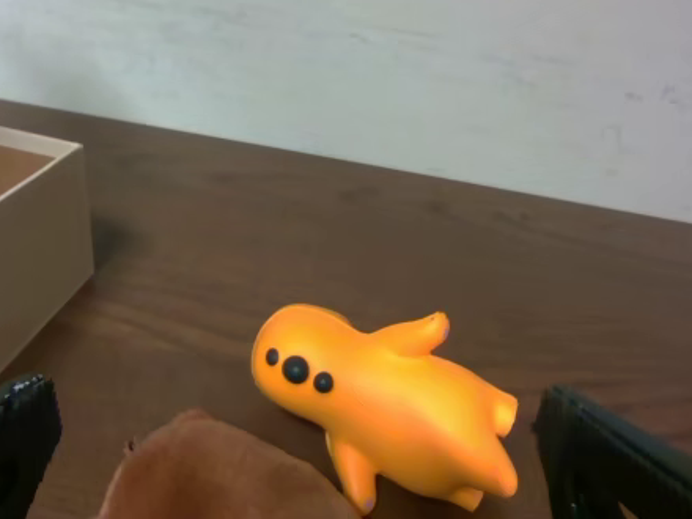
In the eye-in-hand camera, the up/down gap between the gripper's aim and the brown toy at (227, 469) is 4 inches down.
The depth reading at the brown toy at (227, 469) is 8 inches.
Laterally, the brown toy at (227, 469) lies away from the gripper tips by 1 inch to the left.
